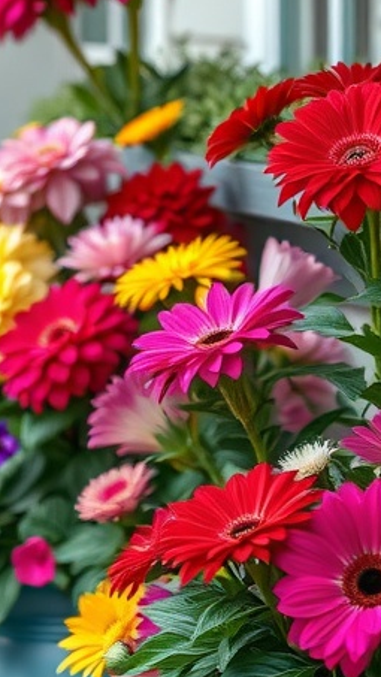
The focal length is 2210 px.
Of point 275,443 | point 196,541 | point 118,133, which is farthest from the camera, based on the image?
point 118,133

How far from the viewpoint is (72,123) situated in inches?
136

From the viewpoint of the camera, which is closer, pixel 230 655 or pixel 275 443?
pixel 230 655

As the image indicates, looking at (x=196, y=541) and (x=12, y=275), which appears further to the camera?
(x=12, y=275)

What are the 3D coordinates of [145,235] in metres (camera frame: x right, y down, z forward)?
(-0.07, -0.15, 3.24)

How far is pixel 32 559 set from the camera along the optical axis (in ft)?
10.9

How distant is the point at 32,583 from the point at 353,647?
3.49 feet

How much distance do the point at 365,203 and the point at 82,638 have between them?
697 millimetres

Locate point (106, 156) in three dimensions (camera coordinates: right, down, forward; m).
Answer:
(-0.13, -0.28, 3.42)

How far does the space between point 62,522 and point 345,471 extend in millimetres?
817

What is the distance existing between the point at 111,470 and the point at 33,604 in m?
0.26

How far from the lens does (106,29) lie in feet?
16.1

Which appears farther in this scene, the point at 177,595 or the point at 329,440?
the point at 329,440

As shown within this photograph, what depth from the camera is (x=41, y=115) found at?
14.4 feet

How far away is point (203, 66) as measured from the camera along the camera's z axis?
3.83 m

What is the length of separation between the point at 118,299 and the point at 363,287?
0.33m

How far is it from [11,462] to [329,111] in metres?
1.06

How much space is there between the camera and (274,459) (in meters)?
2.96

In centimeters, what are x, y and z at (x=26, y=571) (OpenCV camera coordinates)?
(-25, 35, 330)

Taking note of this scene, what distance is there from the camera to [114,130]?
367 centimetres

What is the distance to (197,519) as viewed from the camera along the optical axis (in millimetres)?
2458

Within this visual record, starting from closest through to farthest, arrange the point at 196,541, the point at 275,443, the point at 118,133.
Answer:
the point at 196,541, the point at 275,443, the point at 118,133

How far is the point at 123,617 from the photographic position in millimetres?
2776
